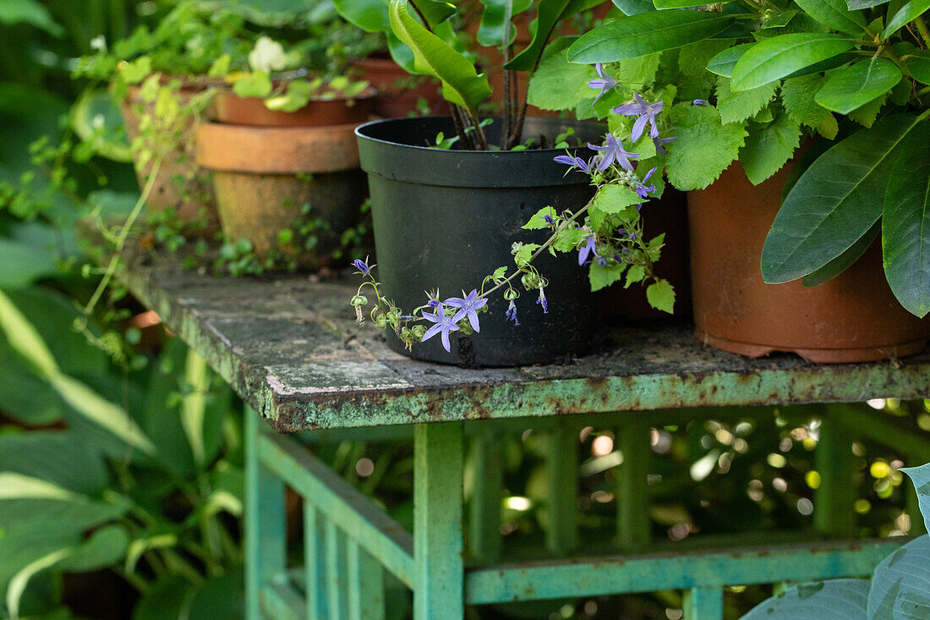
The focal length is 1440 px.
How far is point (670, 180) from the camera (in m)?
0.984
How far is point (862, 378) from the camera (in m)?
1.063
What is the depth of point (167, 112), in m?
1.423
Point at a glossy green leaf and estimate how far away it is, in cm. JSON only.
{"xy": [833, 201], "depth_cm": 96.2}
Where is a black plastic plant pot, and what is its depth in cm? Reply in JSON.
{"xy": [476, 236], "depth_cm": 102.8}
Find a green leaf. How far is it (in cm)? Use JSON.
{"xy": [647, 35], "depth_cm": 93.7}
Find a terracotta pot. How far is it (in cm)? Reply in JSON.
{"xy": [282, 181], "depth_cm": 137.1}
